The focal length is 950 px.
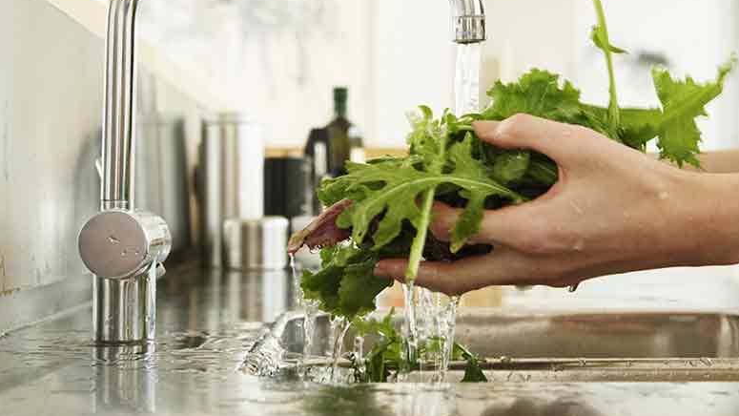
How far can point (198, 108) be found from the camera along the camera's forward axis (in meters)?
2.47

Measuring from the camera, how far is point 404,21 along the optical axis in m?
4.44

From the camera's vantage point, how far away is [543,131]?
0.52 metres

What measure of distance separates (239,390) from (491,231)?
7.2 inches

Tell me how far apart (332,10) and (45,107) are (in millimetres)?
3695

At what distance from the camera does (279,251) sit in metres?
1.97

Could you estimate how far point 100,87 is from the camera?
1296 millimetres

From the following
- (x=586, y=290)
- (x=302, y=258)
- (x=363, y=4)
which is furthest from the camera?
(x=363, y=4)

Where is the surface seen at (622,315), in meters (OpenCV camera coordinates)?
(0.31, 0.13, 1.17)

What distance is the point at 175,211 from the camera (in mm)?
1978

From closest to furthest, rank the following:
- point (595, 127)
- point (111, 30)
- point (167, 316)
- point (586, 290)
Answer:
point (595, 127) < point (111, 30) < point (167, 316) < point (586, 290)

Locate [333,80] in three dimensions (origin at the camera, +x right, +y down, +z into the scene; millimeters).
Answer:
(-177, -621, 4609)

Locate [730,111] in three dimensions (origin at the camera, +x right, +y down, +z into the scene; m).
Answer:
(1.99, -0.53, 5.17)

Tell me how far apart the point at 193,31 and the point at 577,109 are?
431 centimetres

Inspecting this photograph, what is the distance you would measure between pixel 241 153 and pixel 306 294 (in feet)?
5.15

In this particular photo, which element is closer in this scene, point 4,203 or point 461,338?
point 4,203

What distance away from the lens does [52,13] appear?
1066 mm

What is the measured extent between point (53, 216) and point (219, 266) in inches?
39.2

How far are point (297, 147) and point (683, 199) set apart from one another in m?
3.75

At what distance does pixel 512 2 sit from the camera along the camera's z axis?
15.3 feet

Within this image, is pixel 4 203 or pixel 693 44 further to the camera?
pixel 693 44

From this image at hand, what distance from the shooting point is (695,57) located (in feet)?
15.7

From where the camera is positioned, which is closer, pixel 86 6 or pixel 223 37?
pixel 86 6
